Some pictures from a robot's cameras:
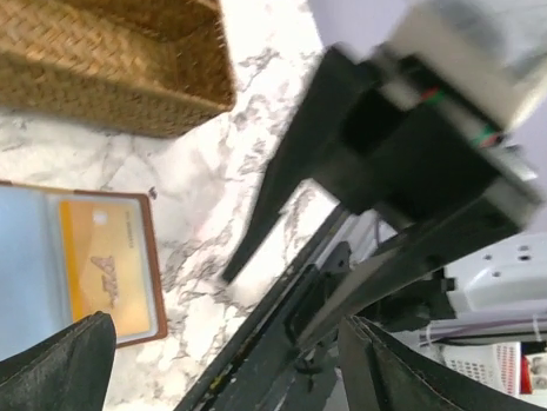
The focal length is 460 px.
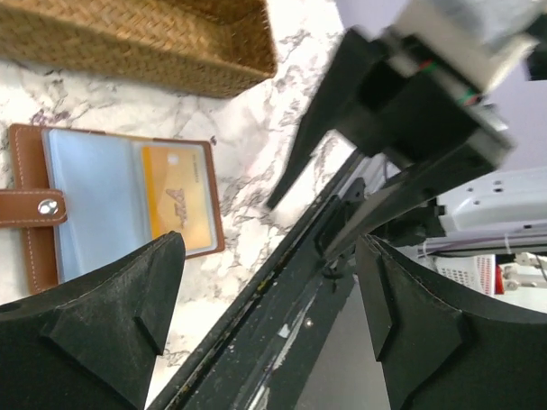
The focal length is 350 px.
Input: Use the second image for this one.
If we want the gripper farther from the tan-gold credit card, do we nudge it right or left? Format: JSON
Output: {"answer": "right"}
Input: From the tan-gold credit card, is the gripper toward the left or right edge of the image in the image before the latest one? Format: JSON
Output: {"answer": "right"}
